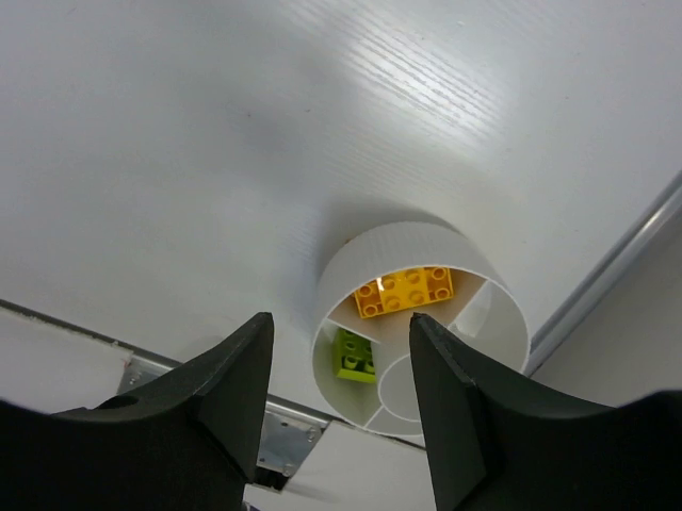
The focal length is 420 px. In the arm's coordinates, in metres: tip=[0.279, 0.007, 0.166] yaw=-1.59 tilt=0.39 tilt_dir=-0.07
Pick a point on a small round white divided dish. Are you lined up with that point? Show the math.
Small round white divided dish: pixel (352, 266)
Going straight down, the gripper lands at: (338, 176)
Offset right in the image: about 0.009 m
Offset up in the image: about -0.043 m
Image right, in the arm's axes = (cos(yaw), sin(yaw)) = (cos(-1.59), sin(-1.59)) = (-0.019, -1.000)
Image up, in the arm's axes = (-sin(yaw), cos(yaw)) = (1.000, -0.019)
Move = offset right * image right + offset up * image up = 0.009 * (-0.019, -1.000) + (-0.043) * (1.000, -0.019) = (-0.043, -0.008) m
Target = tip + move = (0.279, 0.007) + (-0.043, -0.008) = (0.236, -0.001) m
Distance to move = sqrt((-0.043)^2 + (-0.008)^2) = 0.044 m
Lined up (within 0.02 m)? 0.044 >= 0.02, so no
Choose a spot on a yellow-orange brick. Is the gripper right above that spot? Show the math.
Yellow-orange brick: pixel (405, 291)
Going straight down, the gripper lands at: (338, 176)
Offset right in the image: about 0.043 m
Offset up in the image: about -0.055 m
Image right, in the arm's axes = (cos(yaw), sin(yaw)) = (cos(-1.59), sin(-1.59)) = (-0.019, -1.000)
Image up, in the arm's axes = (-sin(yaw), cos(yaw)) = (1.000, -0.019)
Move = offset right * image right + offset up * image up = 0.043 * (-0.019, -1.000) + (-0.055) * (1.000, -0.019) = (-0.056, -0.042) m
Target = tip + move = (0.279, 0.007) + (-0.056, -0.042) = (0.223, -0.035) m
Distance to move = sqrt((-0.056)^2 + (-0.042)^2) = 0.070 m
Lined up (within 0.02 m)? 0.070 >= 0.02, so no
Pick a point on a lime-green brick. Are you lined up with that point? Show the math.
Lime-green brick: pixel (356, 353)
Going straight down, the gripper lands at: (338, 176)
Offset right in the image: about 0.012 m
Offset up in the image: about -0.127 m
Image right, in the arm's axes = (cos(yaw), sin(yaw)) = (cos(-1.59), sin(-1.59)) = (-0.019, -1.000)
Image up, in the arm's axes = (-sin(yaw), cos(yaw)) = (1.000, -0.019)
Move = offset right * image right + offset up * image up = 0.012 * (-0.019, -1.000) + (-0.127) * (1.000, -0.019) = (-0.127, -0.010) m
Target = tip + move = (0.279, 0.007) + (-0.127, -0.010) = (0.152, -0.003) m
Distance to move = sqrt((-0.127)^2 + (-0.010)^2) = 0.127 m
Lined up (within 0.02 m)? 0.127 >= 0.02, so no
